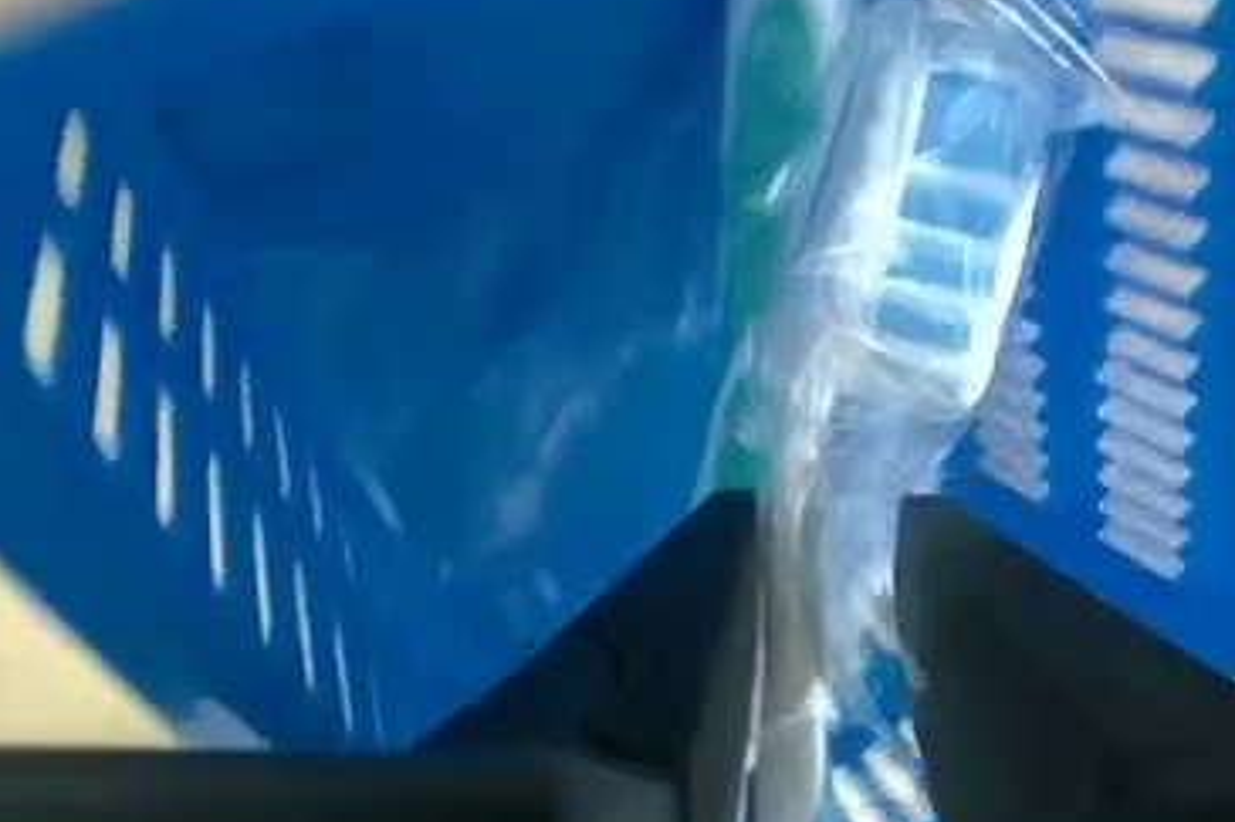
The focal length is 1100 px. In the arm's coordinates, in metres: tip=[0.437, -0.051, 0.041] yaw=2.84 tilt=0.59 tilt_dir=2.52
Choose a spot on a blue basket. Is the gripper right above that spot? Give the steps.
Blue basket: pixel (235, 272)
Where the gripper would land: (837, 520)
Offset right in the image ≈ -0.044 m
Offset up in the image ≈ 0.020 m
Image right, in the arm's axes = (cos(yaw), sin(yaw)) = (cos(2.84), sin(2.84)) = (-0.955, 0.297)
Image up, in the arm's axes = (-sin(yaw), cos(yaw)) = (-0.297, -0.955)
Move = offset right × image right + offset up × image up = -0.044 × (-0.955, 0.297) + 0.020 × (-0.297, -0.955) = (0.036, -0.032) m
Goal = tip + move = (0.437, -0.051) + (0.036, -0.032) = (0.473, -0.083) m
Distance to move = √(0.036² + (-0.032)²) = 0.048 m
Lined up (within 0.02 m)? 0.048 ≥ 0.02, so no
